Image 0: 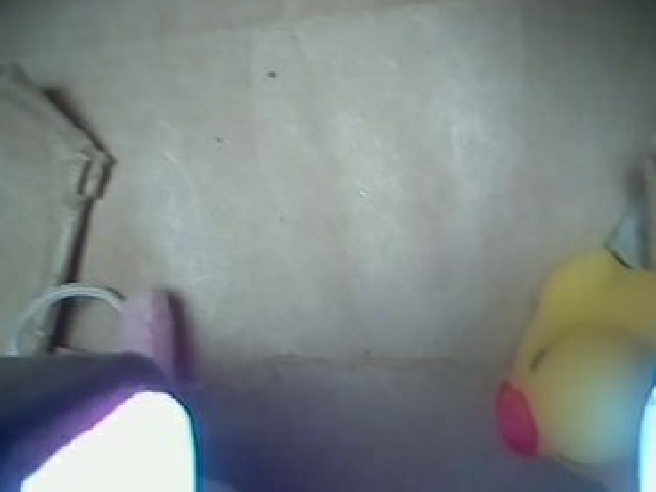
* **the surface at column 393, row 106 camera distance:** 4.0 inches.
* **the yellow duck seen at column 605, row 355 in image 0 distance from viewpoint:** 2.8 inches.
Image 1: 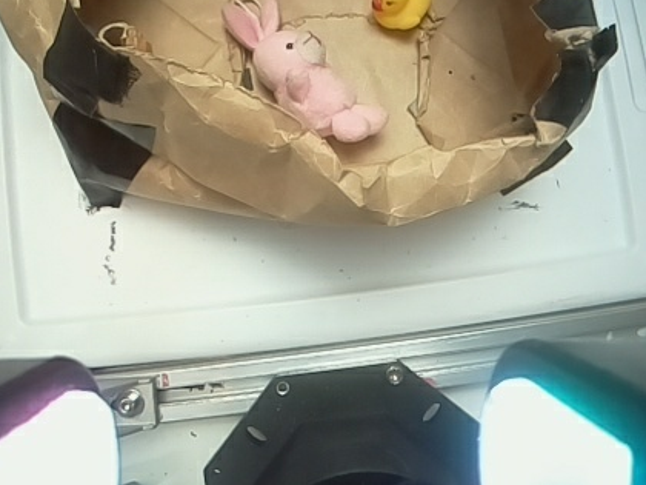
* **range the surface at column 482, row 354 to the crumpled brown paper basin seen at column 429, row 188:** 5.6 inches.
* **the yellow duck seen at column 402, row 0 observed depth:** 10.9 inches.
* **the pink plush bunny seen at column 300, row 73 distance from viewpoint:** 10.5 inches.
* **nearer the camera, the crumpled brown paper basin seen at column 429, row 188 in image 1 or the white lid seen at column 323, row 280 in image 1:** The crumpled brown paper basin.
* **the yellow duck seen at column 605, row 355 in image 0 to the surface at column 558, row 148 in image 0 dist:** 1.6 inches.
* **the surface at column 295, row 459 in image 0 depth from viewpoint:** 4.1 inches.
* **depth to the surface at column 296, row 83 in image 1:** 10.5 inches.
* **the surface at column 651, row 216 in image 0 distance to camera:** 3.6 inches.
